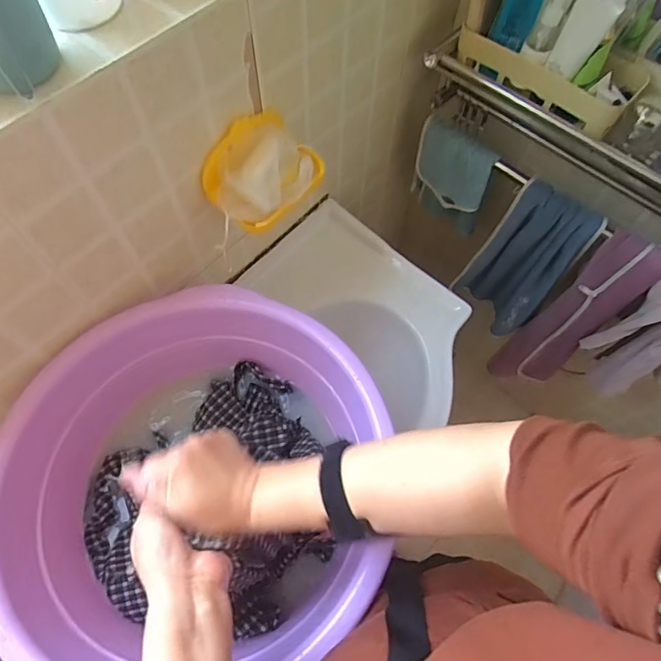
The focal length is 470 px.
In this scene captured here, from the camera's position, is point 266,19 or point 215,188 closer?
point 266,19

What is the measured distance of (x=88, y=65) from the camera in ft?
1.294

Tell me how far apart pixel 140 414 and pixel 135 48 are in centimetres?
46.9

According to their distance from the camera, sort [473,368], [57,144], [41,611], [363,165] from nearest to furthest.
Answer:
[57,144]
[41,611]
[363,165]
[473,368]

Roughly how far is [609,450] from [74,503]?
57.6 centimetres

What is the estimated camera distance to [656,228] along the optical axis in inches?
29.51

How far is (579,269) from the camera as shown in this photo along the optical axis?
0.775 m

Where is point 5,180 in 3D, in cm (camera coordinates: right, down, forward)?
(-26.7, -12.3, 38.9)

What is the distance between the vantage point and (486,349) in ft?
4.330

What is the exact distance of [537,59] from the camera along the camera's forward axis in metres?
0.645

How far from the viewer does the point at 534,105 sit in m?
0.680

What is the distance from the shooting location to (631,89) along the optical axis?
0.638 m

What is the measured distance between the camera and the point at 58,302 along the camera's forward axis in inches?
20.06

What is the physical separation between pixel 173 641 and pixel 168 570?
0.154 ft

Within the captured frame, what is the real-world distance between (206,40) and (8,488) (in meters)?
0.488

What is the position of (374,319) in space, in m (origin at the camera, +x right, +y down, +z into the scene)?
(0.072, -0.017, 0.782)

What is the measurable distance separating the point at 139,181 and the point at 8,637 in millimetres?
441

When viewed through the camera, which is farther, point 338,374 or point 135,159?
point 338,374

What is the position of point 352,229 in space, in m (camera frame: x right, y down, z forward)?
(0.039, -0.174, 0.814)

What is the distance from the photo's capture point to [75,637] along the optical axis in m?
0.464

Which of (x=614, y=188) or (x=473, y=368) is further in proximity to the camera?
(x=473, y=368)

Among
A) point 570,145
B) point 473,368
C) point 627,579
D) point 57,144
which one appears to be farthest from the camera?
point 473,368

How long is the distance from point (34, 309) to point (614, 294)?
2.665ft
